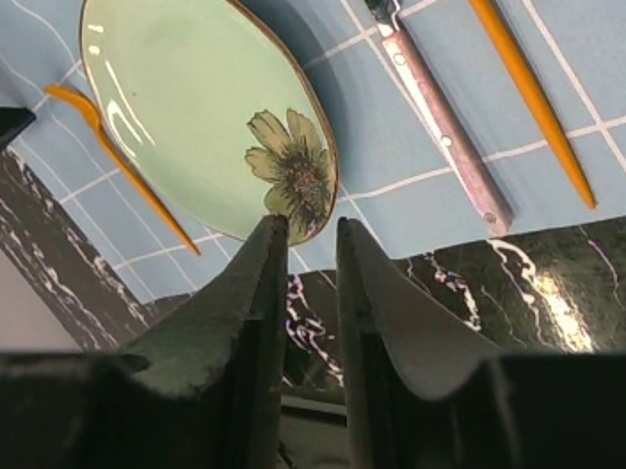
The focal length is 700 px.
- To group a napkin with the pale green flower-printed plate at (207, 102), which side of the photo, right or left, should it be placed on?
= left
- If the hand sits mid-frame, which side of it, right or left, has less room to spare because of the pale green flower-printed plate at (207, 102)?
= left
